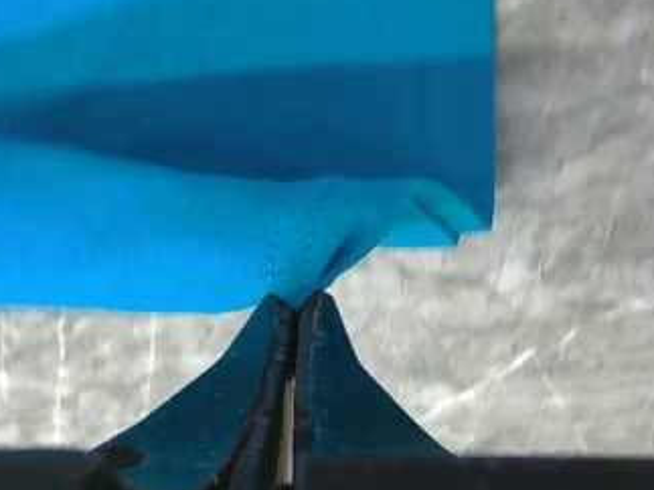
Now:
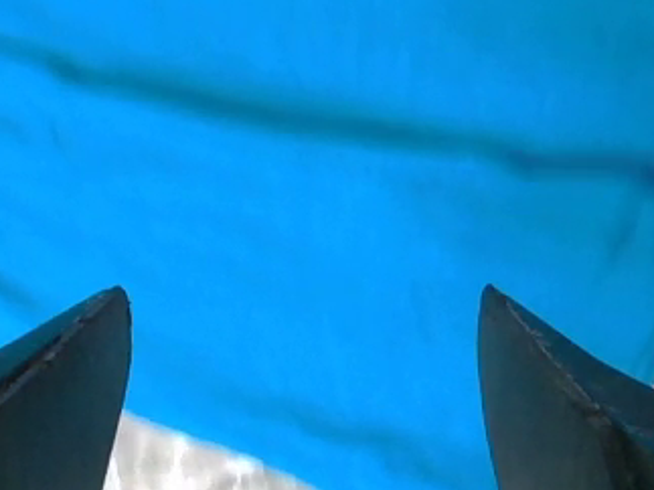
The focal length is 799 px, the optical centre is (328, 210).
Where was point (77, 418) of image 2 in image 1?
on the gripper
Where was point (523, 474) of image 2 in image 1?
on the gripper
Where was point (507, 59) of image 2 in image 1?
out of view
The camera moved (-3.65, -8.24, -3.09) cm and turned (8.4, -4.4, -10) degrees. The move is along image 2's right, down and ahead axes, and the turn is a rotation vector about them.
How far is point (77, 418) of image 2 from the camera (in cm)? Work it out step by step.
In image 1: it moves with the camera, so can't triangulate
Depth: about 11.8 cm
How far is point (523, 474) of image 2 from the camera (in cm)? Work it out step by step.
In image 1: it moves with the camera, so can't triangulate
Depth: about 11.2 cm
